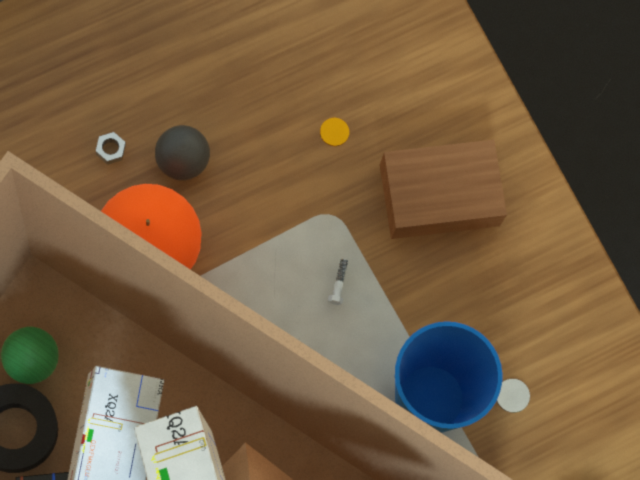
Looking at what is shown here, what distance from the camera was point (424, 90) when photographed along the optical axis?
1516 mm

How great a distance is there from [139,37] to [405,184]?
8.99 inches

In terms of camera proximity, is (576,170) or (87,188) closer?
(87,188)

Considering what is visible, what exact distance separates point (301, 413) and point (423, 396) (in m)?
0.111

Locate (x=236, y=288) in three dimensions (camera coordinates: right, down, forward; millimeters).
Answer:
(-60, 35, 1465)

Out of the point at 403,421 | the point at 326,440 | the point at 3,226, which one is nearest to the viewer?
the point at 403,421

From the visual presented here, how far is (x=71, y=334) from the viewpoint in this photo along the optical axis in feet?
4.739

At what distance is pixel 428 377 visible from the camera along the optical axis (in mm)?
1456

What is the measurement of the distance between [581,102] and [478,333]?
3.020 ft

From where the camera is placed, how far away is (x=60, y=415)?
4.689 ft

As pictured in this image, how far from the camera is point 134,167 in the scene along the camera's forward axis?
1.483 m

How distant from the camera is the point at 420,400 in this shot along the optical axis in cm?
145.1

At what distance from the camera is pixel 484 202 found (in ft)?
4.805

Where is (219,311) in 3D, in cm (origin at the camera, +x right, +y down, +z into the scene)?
(-6.2, 4.4, 125.5)

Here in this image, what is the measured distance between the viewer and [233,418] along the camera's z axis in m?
1.438

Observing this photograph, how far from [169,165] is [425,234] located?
0.635ft

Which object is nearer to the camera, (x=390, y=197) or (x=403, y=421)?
(x=403, y=421)

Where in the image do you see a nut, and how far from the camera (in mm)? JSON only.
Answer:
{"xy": [108, 139], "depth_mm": 1479}
